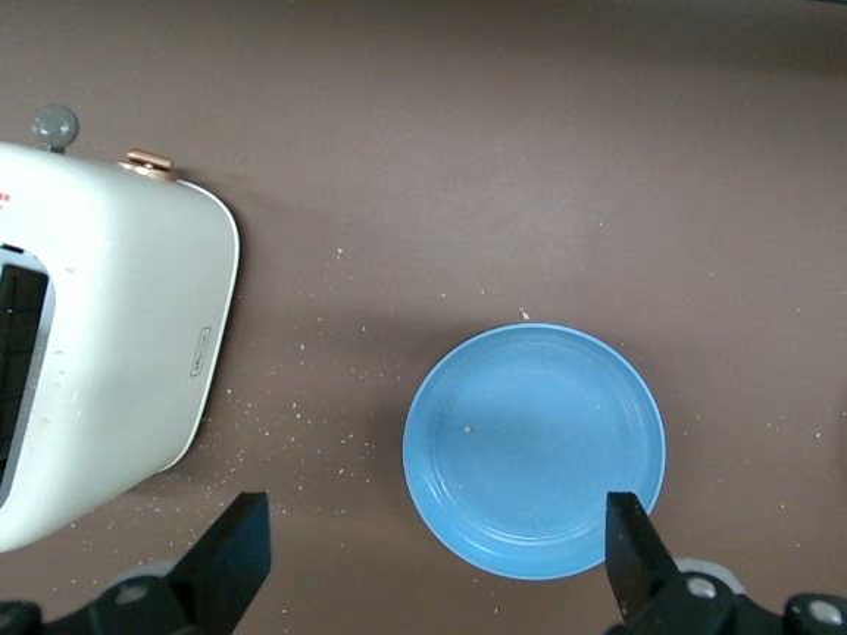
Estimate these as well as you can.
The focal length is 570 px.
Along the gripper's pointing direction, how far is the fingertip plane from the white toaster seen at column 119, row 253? Approx. 14.6 cm.
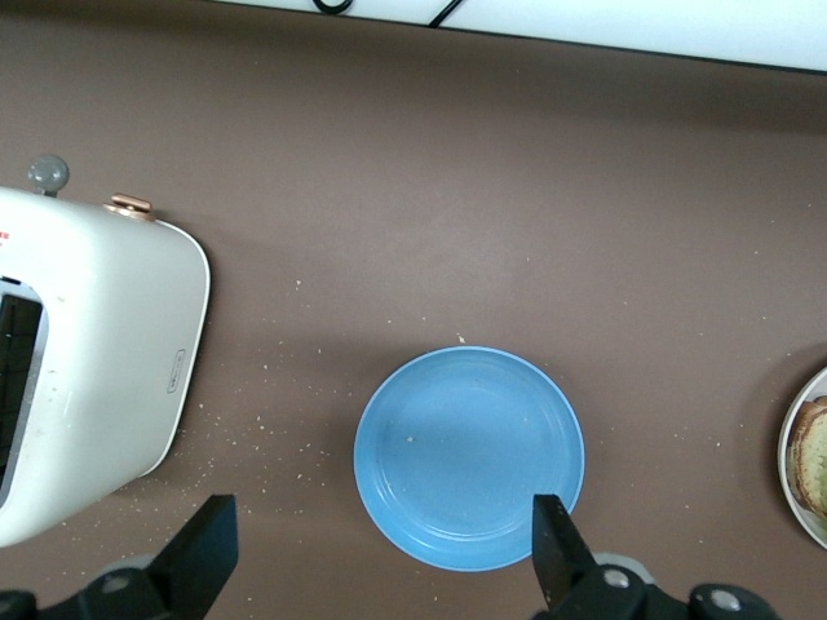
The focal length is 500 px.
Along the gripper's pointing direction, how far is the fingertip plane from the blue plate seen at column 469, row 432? Approx. 27.8 cm.
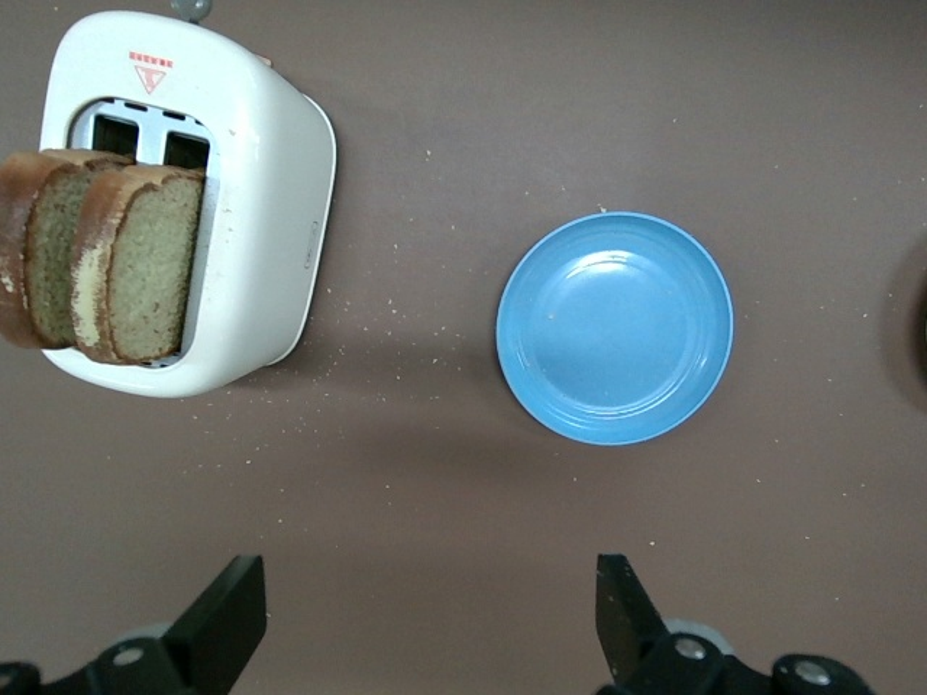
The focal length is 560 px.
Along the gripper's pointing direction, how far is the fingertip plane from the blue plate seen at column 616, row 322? Approx. 33.0 cm.
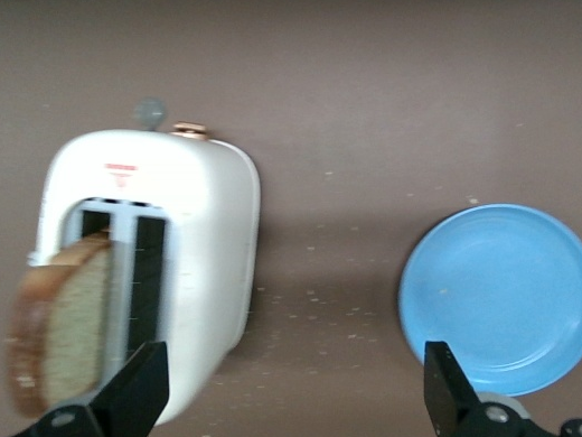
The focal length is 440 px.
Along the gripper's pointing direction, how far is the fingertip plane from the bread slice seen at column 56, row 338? Approx. 9.3 cm.
